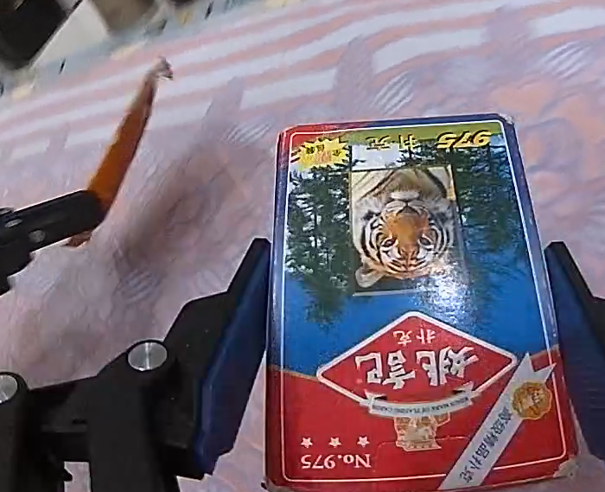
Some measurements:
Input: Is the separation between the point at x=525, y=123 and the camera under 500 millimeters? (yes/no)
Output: yes
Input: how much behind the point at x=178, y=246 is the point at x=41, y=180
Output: 127 millimeters
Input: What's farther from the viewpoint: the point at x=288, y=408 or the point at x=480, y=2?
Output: the point at x=480, y=2
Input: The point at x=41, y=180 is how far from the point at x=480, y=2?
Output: 388 millimeters
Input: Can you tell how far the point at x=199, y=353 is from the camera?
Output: 89 millimeters
